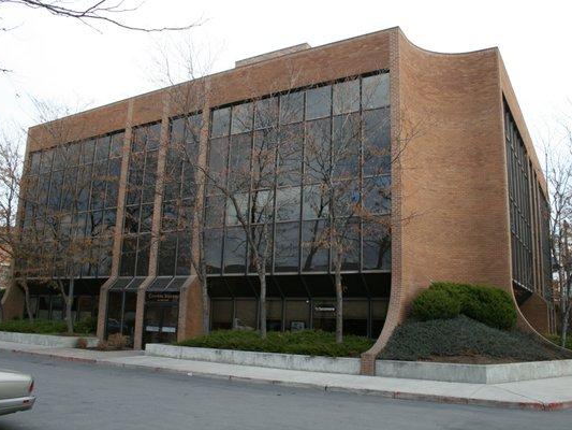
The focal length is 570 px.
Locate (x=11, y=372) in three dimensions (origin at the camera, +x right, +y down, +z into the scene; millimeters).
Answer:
(-3951, 2261, 8237)

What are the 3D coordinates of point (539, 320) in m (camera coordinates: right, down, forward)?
(12.90, 5.38, 28.83)

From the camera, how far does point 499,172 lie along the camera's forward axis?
22.1 m

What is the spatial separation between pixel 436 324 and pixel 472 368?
10.9 ft

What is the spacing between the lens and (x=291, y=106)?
24124 millimetres

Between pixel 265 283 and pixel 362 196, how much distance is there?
5674 mm

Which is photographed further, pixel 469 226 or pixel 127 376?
pixel 469 226

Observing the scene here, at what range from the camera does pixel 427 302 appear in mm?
19146

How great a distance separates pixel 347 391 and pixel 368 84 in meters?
12.7

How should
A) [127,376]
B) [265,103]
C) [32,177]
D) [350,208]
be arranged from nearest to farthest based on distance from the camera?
[127,376]
[350,208]
[265,103]
[32,177]

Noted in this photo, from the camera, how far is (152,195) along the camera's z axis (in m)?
28.2

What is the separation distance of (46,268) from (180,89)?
11.9m

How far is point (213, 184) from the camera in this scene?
930 inches

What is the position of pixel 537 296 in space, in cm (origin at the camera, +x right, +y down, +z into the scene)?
(1326, 428, 2990)

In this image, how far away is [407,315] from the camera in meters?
19.6

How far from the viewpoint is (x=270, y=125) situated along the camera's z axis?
74.4 ft

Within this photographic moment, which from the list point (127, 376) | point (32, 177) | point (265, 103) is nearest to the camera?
point (127, 376)

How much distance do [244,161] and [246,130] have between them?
146 centimetres

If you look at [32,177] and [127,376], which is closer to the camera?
[127,376]

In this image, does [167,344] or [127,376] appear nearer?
[127,376]

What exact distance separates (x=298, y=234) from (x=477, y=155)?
7782 millimetres

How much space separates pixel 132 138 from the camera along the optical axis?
29.9m

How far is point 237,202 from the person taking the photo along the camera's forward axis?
24.6 metres
